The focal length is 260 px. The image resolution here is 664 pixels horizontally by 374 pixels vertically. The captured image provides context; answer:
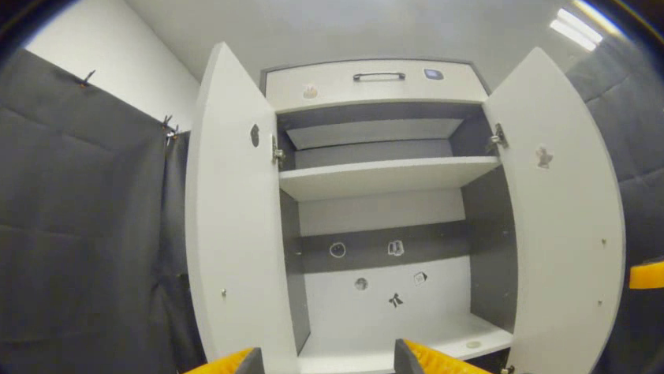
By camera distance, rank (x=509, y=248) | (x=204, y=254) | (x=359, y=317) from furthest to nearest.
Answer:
(x=359, y=317), (x=509, y=248), (x=204, y=254)

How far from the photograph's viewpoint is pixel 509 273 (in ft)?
1.444

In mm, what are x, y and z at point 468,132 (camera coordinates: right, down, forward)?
(366, -181, 602)

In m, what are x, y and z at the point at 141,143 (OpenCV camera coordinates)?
(-0.860, -0.264, 0.901)

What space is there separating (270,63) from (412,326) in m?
2.475

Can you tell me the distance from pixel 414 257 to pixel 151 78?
2.125 metres

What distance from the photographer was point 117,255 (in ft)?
2.055

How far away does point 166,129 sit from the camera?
3.647ft

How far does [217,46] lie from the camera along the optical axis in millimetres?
289

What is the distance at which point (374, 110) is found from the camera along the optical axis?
0.552 m

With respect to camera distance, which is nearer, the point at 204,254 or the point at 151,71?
the point at 204,254

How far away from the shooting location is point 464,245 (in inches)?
26.70

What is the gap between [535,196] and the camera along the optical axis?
0.350m

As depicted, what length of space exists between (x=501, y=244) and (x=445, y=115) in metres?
0.382

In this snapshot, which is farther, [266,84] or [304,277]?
[304,277]

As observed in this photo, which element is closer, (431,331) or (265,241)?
(265,241)

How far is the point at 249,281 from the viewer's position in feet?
0.994

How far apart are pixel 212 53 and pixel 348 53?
7.061 ft

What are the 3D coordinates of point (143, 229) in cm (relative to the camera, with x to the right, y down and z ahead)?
(-76.3, 16.1, 79.7)

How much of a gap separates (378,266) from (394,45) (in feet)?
7.261

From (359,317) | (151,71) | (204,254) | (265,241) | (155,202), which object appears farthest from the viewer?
(151,71)

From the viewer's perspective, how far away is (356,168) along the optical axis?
1.555ft

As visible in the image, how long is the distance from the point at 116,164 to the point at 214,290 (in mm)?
928
